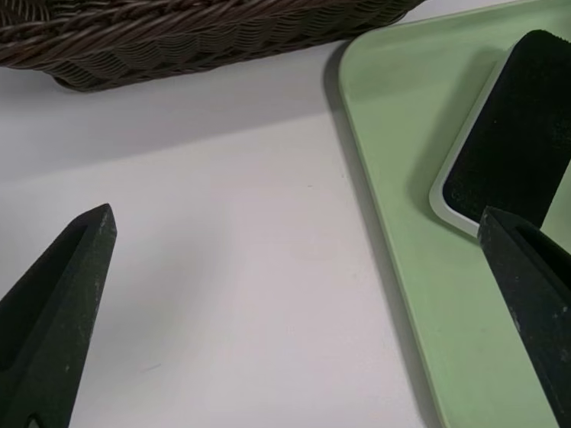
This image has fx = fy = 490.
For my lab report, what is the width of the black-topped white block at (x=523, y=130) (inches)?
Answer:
Around 2.3 inches across.
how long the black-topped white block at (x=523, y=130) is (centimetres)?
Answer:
Estimated 13.1 centimetres.
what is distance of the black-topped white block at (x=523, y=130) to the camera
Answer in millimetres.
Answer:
Roughly 277 millimetres.
